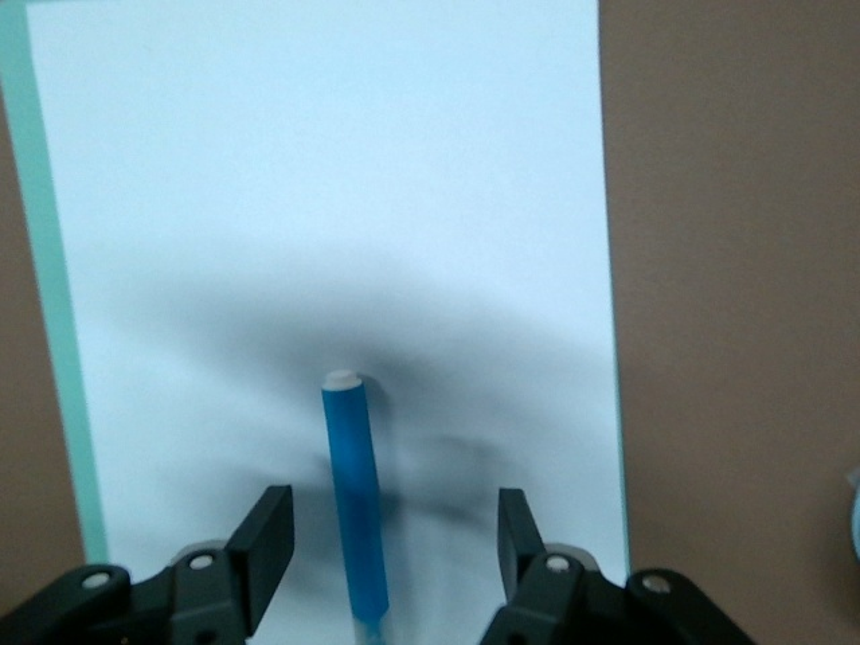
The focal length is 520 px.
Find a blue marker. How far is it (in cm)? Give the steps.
Position in the image: (344, 402)
Edges: (337, 510), (380, 505)
Apparent size = sqrt((380 - 337)**2 + (510 - 505)**2) = 43 px
Physical size ~ 1.6 cm
Distance from the camera = focal length * physical size / apparent size = 520 * 1.6 / 43 = 19.3 cm
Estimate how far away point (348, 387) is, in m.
0.196
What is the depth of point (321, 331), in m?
0.204
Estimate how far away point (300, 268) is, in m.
0.202
